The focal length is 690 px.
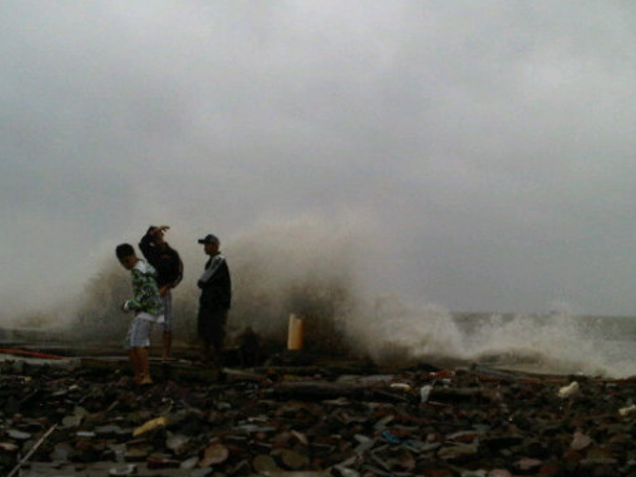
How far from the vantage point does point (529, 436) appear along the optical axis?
5838 mm

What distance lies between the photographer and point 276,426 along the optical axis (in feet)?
19.8

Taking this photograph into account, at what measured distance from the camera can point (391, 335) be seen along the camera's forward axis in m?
19.5

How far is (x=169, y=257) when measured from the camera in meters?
10.1

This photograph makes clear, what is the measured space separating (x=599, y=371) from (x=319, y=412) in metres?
12.4

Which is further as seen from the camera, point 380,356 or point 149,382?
point 380,356

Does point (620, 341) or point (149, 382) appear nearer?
point (149, 382)

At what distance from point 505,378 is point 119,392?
22.0 feet

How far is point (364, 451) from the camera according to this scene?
5191 millimetres

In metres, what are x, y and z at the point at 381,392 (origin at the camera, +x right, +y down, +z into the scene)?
(0.74, 1.81, 8.01)

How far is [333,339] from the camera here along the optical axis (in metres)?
19.3

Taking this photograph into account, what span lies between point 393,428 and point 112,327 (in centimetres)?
2050

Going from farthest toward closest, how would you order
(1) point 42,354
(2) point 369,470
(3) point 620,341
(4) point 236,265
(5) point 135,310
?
(3) point 620,341
(4) point 236,265
(1) point 42,354
(5) point 135,310
(2) point 369,470

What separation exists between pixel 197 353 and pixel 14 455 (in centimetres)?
847

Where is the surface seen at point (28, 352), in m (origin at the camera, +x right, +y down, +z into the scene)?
(-5.80, 2.29, 13.87)

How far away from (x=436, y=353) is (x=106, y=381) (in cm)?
1163

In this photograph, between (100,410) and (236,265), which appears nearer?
(100,410)

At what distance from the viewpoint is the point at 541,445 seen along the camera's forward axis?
17.4 feet

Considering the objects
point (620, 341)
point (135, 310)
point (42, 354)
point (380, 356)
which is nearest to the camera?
point (135, 310)

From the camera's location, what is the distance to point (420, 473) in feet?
15.0

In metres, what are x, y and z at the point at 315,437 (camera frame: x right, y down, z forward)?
(-0.02, 1.64, 5.61)

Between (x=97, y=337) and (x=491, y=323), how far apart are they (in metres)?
13.5

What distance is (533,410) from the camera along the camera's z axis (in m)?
7.76
